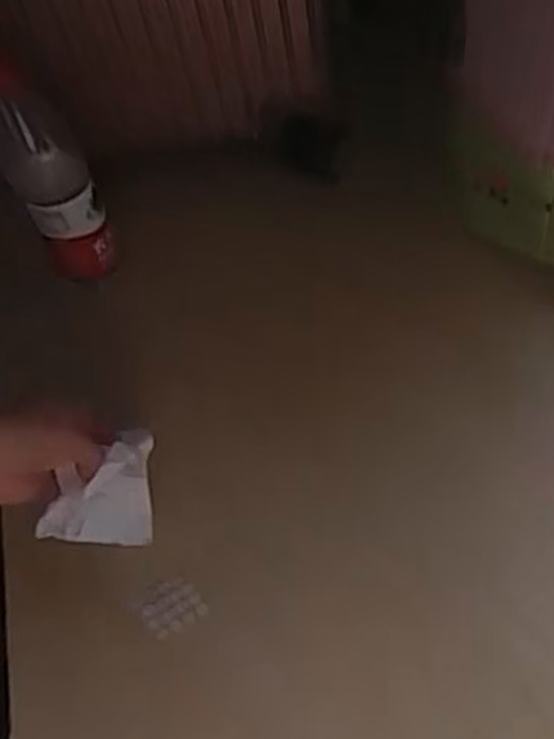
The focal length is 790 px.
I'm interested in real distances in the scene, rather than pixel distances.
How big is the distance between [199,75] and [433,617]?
50.5 cm

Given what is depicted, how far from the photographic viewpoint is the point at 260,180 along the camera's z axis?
0.831m

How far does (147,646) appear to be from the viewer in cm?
59.9

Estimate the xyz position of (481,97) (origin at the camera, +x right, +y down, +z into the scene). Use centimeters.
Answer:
(17.8, -22.4, 71.3)

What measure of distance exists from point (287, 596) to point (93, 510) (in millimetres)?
156

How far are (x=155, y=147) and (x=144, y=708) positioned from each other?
0.508 metres

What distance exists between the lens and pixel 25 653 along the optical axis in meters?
0.603

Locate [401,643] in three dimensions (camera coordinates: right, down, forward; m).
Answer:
(0.092, 0.206, 0.566)

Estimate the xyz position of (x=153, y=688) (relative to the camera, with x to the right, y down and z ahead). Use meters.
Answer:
(-0.092, 0.238, 0.580)

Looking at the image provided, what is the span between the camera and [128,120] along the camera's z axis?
79.0cm

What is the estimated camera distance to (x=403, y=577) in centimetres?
59.0

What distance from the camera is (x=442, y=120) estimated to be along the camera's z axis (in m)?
0.750

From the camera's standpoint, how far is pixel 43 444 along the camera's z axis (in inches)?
20.58

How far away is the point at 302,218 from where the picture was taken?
830 mm

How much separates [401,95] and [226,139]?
0.168 meters

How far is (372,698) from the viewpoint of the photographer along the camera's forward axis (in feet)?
1.803
